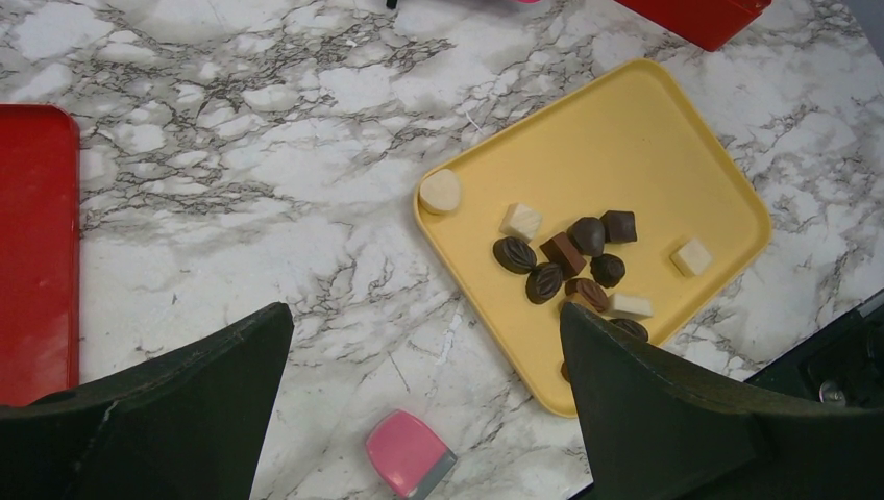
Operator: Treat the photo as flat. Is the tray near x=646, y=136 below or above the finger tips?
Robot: Above.
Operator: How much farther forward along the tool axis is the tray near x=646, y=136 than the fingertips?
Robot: About 28.0 centimetres.
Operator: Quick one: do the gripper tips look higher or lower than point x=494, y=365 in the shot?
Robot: Higher.
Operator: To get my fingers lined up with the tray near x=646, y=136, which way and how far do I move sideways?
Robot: Right 20.2 centimetres.
